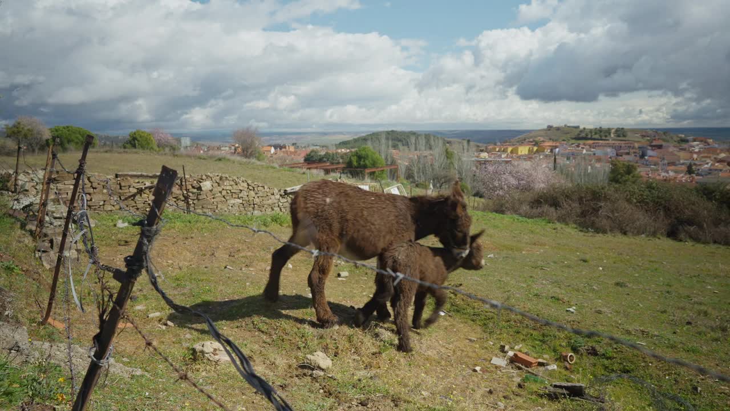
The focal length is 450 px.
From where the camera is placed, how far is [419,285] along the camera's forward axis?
7.18m

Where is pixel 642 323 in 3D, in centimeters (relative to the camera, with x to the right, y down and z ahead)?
(576, 244, 923)

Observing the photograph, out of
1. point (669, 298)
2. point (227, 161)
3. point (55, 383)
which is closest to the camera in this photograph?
point (55, 383)

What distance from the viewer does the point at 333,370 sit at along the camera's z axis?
5.93 meters

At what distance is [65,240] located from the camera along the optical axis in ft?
17.5

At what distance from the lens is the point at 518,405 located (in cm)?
571

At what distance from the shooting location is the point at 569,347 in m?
7.79

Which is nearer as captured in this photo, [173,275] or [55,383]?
[55,383]

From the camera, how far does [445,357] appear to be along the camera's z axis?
7.00m

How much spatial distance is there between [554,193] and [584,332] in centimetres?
2909

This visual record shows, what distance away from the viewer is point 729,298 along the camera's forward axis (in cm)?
1205

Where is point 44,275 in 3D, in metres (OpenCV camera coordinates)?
(-5.97, 1.31, 8.30)

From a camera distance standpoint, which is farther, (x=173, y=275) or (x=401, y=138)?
(x=401, y=138)

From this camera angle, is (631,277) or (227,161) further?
(227,161)

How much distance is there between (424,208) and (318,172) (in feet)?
96.0

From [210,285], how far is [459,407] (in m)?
5.79

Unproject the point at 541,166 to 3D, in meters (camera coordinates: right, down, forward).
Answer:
(18.54, -4.10, 46.75)

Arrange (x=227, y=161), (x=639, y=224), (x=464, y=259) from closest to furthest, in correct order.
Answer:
(x=464, y=259)
(x=639, y=224)
(x=227, y=161)

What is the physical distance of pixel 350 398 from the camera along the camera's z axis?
5.27 m

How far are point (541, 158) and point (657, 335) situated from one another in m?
48.8

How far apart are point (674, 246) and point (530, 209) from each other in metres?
8.66

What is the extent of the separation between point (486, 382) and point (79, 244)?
9.52 meters

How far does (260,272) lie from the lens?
35.2 ft
